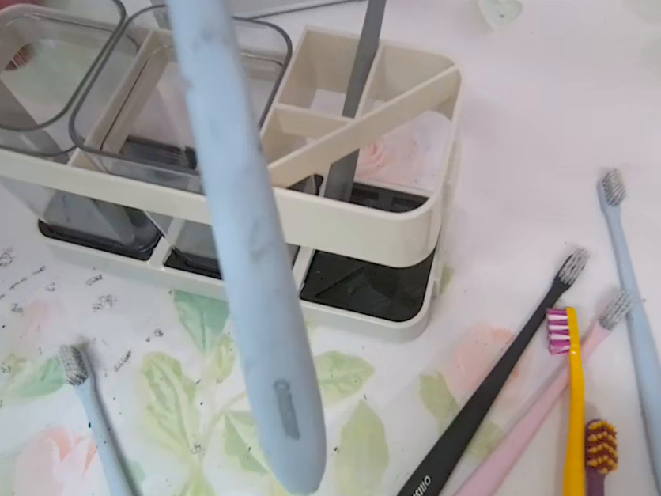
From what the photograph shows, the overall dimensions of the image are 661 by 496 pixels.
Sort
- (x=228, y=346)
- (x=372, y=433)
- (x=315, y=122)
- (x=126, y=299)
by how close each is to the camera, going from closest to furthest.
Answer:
(x=315, y=122)
(x=372, y=433)
(x=228, y=346)
(x=126, y=299)

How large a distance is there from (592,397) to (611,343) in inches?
1.24

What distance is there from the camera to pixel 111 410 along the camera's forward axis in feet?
0.944

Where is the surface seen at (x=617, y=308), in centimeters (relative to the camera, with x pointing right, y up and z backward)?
(15.3, -3.0, -26.3)

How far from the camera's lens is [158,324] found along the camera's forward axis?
30.7 cm

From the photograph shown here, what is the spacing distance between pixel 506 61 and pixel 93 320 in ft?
1.008

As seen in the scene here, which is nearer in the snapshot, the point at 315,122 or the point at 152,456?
the point at 315,122

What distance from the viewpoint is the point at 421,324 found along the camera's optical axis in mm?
274

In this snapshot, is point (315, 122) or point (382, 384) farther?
point (382, 384)

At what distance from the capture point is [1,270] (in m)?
0.335

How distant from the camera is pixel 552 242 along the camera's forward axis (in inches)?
11.85

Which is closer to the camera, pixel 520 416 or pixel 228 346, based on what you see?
pixel 520 416

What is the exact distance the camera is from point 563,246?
29.9 centimetres

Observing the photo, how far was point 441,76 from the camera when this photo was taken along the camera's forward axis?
0.213 m

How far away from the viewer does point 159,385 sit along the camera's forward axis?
0.953 feet

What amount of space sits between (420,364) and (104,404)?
0.165 m

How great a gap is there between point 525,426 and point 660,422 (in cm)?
6.7

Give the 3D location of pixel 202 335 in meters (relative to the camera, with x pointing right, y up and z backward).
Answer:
(-0.068, -0.045, -0.300)

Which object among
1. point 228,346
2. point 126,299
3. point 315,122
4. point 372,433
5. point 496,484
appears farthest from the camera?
point 126,299

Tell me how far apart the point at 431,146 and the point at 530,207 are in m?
0.074

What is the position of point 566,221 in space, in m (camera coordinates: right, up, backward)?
(0.143, 0.014, -0.306)

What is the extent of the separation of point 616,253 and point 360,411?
0.169 metres

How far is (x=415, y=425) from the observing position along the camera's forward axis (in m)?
0.263
